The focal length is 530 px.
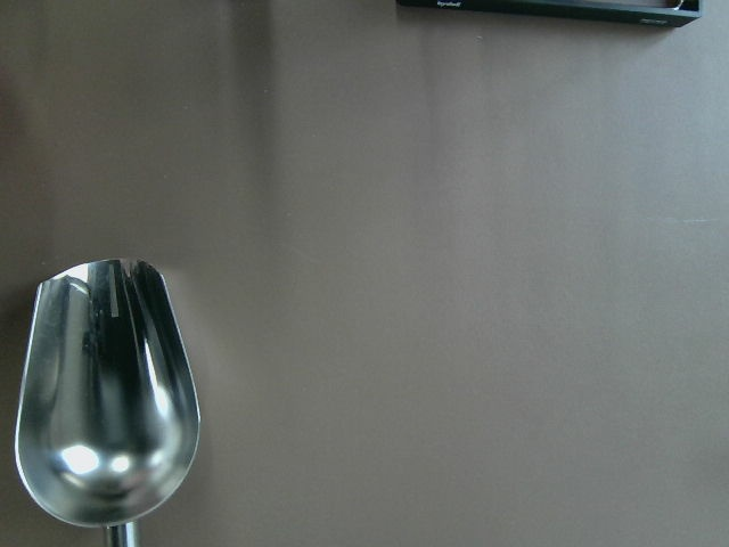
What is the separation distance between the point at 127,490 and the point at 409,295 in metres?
0.20

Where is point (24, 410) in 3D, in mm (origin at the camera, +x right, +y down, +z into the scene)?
(-187, 76, 287)

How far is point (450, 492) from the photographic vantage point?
0.36 m

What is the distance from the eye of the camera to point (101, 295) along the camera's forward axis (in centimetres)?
31.0

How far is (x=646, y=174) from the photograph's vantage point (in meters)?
0.38

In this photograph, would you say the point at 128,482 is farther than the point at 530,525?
No

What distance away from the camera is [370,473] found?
0.35 m

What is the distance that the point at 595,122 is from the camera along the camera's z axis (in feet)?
1.21

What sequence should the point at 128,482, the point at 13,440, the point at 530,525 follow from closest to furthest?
the point at 128,482
the point at 13,440
the point at 530,525

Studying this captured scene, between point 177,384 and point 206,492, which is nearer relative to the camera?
point 177,384

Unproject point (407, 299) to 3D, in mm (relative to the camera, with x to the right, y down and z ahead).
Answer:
(28, 18, 352)

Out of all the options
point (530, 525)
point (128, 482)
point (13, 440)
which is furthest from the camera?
point (530, 525)

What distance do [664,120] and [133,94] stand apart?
36.1 centimetres

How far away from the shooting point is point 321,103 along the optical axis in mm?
342

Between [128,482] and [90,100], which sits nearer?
[128,482]

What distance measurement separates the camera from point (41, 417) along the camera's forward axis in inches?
11.38

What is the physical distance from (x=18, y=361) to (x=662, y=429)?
43.3 centimetres

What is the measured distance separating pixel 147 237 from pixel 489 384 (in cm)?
24.4

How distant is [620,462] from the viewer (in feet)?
1.23

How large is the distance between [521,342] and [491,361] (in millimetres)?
25

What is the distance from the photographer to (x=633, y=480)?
1.237 feet

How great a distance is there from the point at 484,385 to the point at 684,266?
6.73 inches

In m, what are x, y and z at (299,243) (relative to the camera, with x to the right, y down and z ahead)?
(-0.043, -0.018, 0.341)
